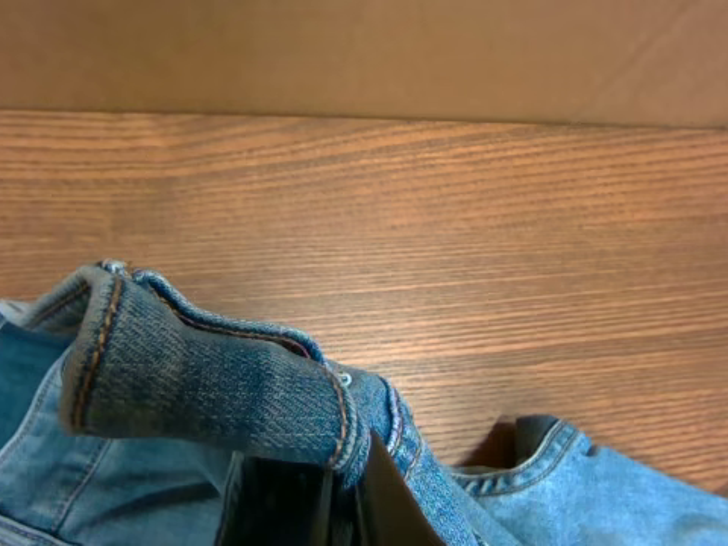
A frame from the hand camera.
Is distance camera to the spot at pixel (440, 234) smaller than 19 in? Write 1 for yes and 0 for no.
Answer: 1
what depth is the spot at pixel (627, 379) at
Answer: 321 mm
